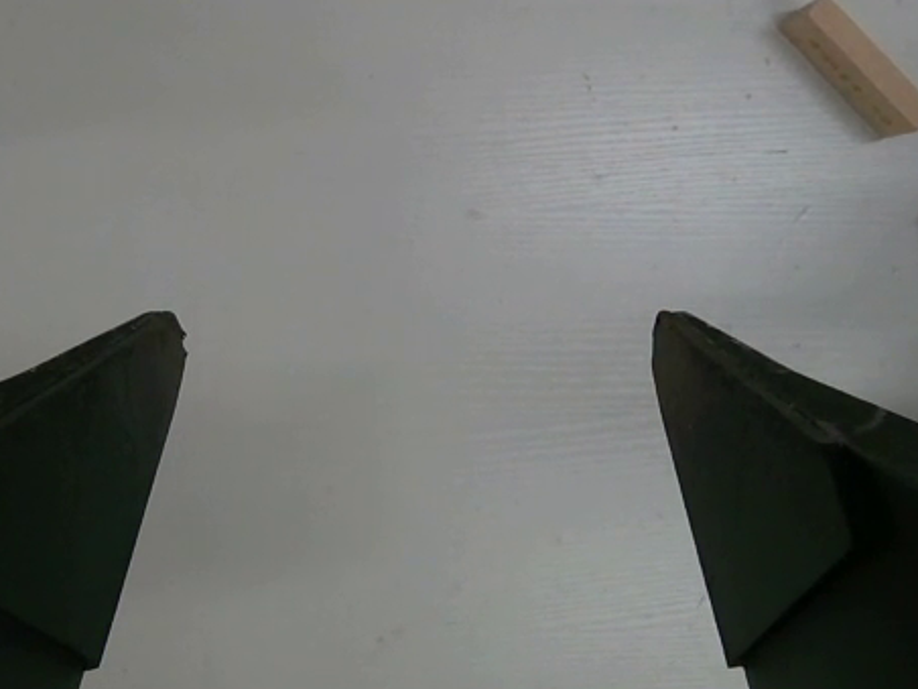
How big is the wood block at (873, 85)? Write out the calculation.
True size ≈ 7.6 cm
Endpoints: (801, 9), (915, 129)
Size in pixels = √((915 − 801)² + (129 − 9)²) = 166 px
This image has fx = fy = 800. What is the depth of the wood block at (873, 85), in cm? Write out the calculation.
Distance = focal length × true size / size in pixels = 800 × 7.6 / 166 = 36.6 cm
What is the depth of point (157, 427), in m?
0.142
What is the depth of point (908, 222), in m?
0.384
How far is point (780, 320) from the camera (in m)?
0.376
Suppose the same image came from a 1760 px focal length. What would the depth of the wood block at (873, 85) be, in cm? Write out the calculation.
Distance = focal length × true size / size in pixels = 1760 × 7.6 / 166 = 80.6 cm
